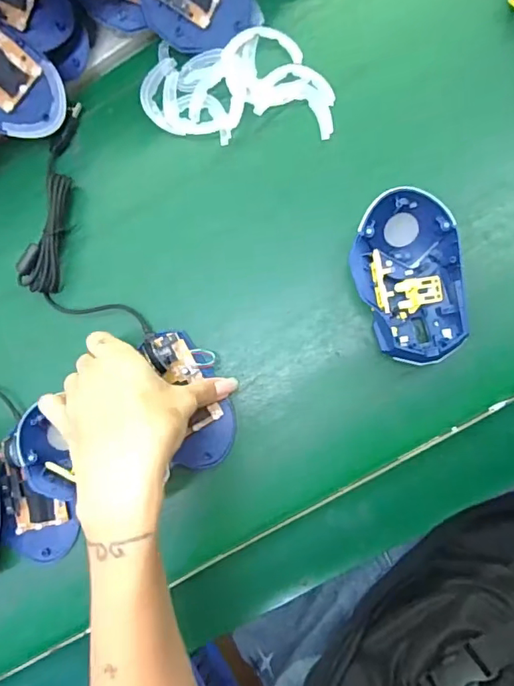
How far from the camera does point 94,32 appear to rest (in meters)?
0.423

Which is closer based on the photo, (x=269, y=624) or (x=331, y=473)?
(x=331, y=473)

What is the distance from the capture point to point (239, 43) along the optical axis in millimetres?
408

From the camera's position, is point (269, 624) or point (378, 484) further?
point (269, 624)

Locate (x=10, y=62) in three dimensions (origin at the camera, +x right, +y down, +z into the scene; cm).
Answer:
(-18.8, -21.4, 38.6)

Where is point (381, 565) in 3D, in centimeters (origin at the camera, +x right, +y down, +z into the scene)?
(10.7, 19.1, 43.6)

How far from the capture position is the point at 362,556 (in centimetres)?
37.9

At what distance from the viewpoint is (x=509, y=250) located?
38.5 cm

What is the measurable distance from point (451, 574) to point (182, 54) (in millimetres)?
490

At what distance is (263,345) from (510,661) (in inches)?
11.10

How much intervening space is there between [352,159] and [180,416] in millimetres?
241

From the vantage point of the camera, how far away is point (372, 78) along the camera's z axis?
0.398 meters

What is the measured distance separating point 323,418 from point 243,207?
185 millimetres

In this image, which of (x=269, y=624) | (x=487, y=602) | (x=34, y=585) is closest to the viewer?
(x=487, y=602)

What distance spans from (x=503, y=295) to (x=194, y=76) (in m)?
0.300

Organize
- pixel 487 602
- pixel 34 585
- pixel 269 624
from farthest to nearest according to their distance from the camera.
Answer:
pixel 269 624 > pixel 34 585 > pixel 487 602

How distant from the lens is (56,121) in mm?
419

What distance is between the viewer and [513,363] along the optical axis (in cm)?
37.4

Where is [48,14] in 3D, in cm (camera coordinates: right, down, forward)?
(-16.3, -25.6, 39.6)

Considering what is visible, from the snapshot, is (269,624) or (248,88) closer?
(248,88)

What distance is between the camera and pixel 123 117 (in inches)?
16.85

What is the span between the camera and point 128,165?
16.81 inches

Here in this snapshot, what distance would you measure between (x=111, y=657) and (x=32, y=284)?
0.929 feet
